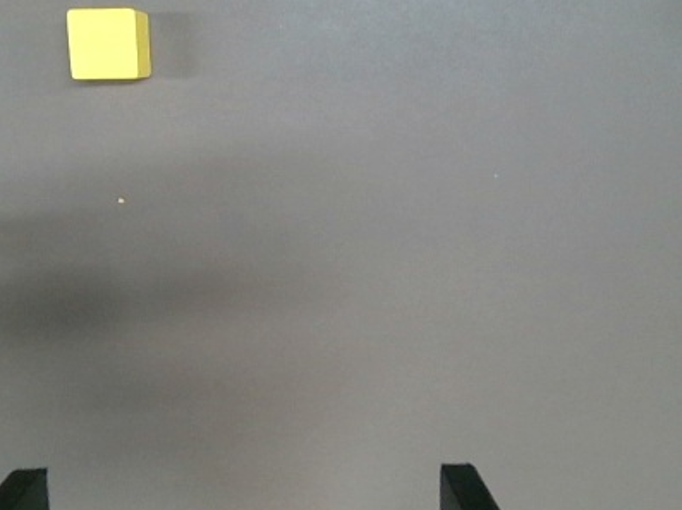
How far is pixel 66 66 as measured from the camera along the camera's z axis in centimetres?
51.5

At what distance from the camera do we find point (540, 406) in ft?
2.044

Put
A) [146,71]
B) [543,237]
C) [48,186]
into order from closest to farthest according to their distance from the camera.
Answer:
[146,71] < [48,186] < [543,237]

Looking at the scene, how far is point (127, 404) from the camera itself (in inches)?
23.61

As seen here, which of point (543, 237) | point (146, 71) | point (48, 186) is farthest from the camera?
point (543, 237)

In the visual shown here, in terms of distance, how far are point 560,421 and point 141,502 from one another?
0.401m

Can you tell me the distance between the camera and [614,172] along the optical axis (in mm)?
566

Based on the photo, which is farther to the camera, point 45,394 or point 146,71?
point 45,394

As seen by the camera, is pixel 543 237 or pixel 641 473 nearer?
pixel 543 237

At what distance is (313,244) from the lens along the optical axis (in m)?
0.569

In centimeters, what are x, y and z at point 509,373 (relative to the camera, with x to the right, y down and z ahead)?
(15.0, 10.6, 61.2)

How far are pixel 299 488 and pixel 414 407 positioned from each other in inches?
5.32

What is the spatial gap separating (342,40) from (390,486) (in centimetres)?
40.9

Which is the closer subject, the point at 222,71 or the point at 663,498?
the point at 222,71

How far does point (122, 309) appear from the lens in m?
0.574

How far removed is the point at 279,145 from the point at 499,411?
31.4 cm

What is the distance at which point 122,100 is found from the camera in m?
0.525

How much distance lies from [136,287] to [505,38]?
36.9 centimetres

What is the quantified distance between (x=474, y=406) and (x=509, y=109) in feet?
0.874

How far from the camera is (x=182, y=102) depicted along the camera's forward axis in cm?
52.8

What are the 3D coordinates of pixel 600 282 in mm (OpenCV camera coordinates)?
(223, 23, 593)

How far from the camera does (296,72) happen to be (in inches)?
20.80

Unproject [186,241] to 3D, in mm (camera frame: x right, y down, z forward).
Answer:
(-132, -12, 561)
